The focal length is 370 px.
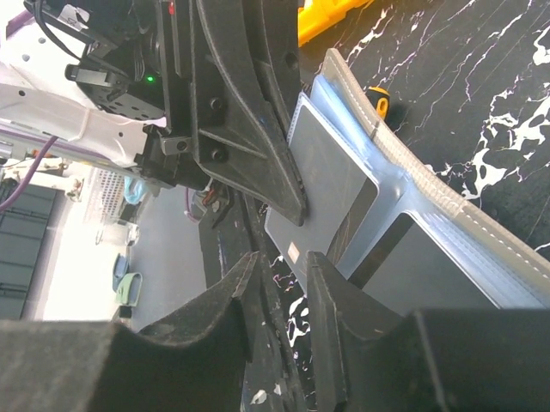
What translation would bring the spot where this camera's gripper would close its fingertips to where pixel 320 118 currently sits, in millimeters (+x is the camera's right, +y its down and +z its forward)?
(15, -56, 1)

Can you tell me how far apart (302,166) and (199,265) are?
1.572ft

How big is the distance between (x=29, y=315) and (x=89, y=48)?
2.462 metres

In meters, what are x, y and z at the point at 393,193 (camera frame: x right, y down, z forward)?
(0.041, -0.004, 0.128)

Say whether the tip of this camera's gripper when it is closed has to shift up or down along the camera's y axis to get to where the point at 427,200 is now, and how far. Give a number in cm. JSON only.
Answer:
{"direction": "up", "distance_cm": 2.2}

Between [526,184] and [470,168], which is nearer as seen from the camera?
[526,184]

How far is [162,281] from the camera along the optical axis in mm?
762

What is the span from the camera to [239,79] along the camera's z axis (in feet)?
0.578

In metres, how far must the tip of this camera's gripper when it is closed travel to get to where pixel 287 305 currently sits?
0.256

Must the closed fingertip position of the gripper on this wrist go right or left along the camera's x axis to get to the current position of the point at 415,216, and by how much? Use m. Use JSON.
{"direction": "right", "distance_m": 0.042}

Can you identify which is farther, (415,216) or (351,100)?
(351,100)

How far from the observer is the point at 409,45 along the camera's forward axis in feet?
1.106

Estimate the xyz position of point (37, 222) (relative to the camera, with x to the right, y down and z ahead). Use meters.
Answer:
(-1.652, 0.118, 2.633)

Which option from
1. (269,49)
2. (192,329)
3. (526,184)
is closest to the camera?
(192,329)

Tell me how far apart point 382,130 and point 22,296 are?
270.2 centimetres

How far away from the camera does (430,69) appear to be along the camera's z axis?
12.13 inches

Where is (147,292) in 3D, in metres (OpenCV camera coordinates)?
(-0.280, 0.191, 0.827)

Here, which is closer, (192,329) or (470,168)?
(192,329)

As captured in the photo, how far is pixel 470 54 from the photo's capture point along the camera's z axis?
278mm

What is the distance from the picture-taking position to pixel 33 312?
7.341 feet

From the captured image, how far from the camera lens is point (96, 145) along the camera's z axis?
0.516 metres

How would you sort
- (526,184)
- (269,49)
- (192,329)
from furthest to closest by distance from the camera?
(526,184)
(269,49)
(192,329)

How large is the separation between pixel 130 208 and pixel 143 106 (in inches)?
35.33

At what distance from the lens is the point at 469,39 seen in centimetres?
28.3

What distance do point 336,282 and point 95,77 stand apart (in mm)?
280

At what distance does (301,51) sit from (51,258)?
100.95 inches

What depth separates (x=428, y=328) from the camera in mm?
34
